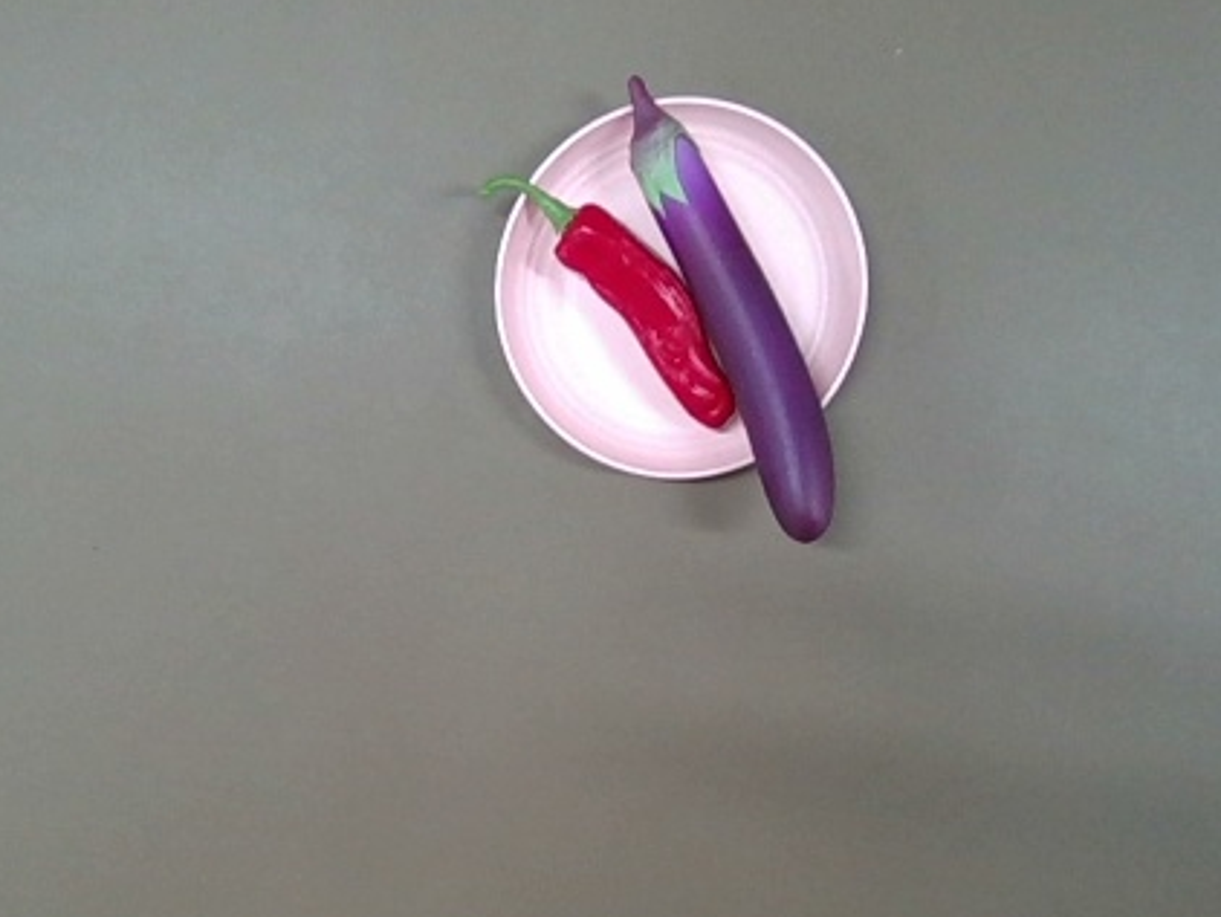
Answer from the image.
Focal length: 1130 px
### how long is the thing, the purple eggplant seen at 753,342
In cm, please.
About 24.5 cm

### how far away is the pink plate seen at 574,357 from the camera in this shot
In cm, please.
About 62.5 cm

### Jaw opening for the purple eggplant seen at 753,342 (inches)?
About 1.5 in

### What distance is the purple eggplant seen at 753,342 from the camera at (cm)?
About 56.3 cm

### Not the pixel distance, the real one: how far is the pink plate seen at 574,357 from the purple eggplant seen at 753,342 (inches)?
About 4.3 in

